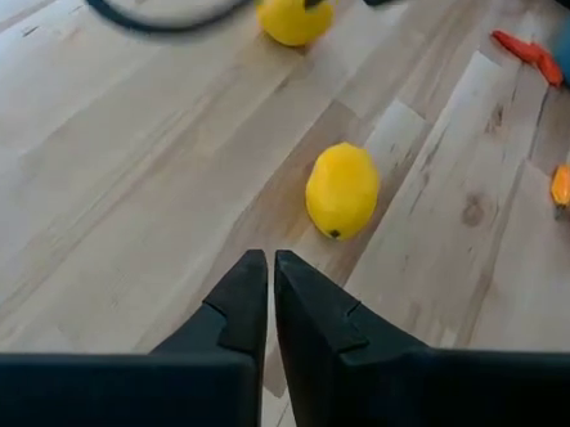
1. Can I get the width of the lemon at [342, 183]?
4.6 cm
